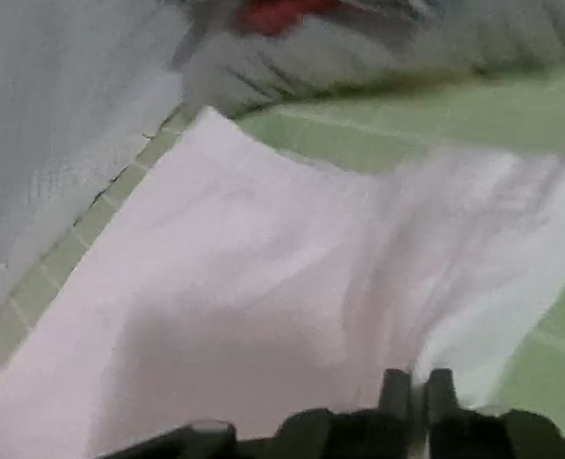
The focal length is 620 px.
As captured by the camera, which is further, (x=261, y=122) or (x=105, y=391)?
(x=261, y=122)

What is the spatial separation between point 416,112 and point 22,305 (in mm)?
318

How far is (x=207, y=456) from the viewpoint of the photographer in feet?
0.266

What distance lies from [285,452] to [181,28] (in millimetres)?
493

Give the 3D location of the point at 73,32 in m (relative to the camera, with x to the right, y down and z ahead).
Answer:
(-0.177, -0.156, 0.470)

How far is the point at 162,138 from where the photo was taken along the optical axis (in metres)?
0.491

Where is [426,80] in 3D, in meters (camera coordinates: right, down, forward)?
(0.077, -0.082, 0.328)

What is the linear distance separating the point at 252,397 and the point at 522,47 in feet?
0.662

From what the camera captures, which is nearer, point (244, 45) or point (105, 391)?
point (105, 391)

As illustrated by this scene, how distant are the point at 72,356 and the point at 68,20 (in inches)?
10.94

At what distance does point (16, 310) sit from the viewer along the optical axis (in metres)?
0.441

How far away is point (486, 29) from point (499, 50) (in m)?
0.014

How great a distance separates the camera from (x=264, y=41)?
15.14 inches

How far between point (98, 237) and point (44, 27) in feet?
0.573

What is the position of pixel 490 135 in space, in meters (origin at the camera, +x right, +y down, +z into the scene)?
(0.096, -0.044, 0.276)

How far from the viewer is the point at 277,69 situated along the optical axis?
0.387m

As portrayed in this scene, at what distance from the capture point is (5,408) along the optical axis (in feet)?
1.044

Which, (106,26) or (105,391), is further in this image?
(106,26)

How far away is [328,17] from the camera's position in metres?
0.336

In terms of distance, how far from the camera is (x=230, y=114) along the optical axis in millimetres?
440

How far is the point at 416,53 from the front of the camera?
12.04 inches
